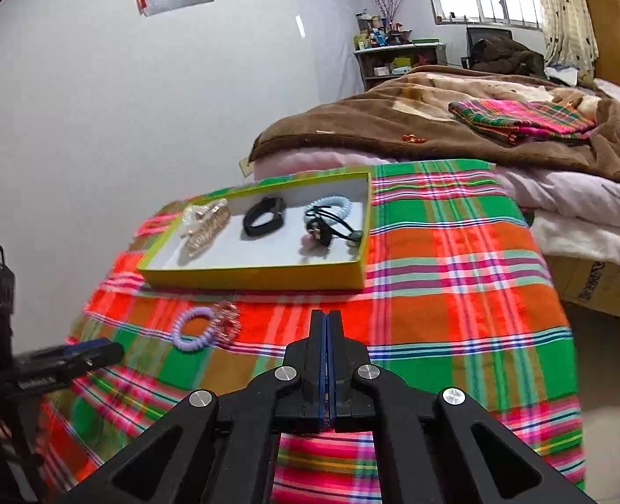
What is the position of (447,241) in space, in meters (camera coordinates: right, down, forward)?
(0.127, -0.009, 0.229)

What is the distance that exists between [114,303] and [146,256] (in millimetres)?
90

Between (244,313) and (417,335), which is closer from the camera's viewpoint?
(417,335)

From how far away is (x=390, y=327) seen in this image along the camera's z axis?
7.21 inches

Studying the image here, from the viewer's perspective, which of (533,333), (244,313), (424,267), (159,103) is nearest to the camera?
(533,333)

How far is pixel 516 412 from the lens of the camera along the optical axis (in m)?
0.105

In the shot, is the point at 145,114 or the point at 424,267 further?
the point at 145,114

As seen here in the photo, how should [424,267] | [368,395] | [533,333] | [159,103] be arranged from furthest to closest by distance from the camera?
[159,103], [424,267], [533,333], [368,395]

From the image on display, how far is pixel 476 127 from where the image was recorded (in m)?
0.511

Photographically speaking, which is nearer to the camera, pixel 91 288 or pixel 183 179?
pixel 91 288

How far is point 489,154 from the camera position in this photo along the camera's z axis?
0.383 meters

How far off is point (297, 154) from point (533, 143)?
51.4 centimetres

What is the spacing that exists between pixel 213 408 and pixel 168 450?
1.9cm

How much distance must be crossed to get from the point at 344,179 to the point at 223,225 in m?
0.173

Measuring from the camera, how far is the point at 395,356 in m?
0.166

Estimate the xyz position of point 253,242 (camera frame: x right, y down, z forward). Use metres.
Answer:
(-0.067, -0.011, 0.315)

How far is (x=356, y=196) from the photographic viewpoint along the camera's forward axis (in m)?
0.321

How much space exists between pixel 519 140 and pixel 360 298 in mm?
521

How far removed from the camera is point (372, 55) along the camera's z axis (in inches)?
73.18

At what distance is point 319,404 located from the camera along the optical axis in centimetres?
7.0

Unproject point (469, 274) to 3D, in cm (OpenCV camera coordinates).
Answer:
(13.0, 1.8, 19.4)

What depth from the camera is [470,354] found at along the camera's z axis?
0.482 feet

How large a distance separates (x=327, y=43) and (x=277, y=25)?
51.3 centimetres
